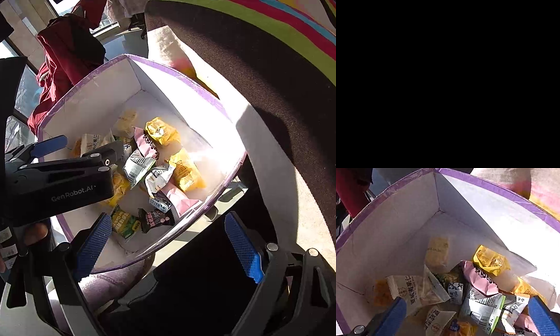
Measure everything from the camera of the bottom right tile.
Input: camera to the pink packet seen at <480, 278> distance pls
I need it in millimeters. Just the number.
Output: 225
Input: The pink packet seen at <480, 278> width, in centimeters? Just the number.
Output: 2.8
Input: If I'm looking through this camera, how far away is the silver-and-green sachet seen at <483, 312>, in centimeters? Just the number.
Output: 19.4
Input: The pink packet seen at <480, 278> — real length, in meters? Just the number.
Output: 0.074
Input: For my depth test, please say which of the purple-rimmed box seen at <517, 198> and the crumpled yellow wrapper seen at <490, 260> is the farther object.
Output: crumpled yellow wrapper
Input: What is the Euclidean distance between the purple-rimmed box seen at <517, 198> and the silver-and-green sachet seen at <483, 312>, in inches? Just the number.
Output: 6.5
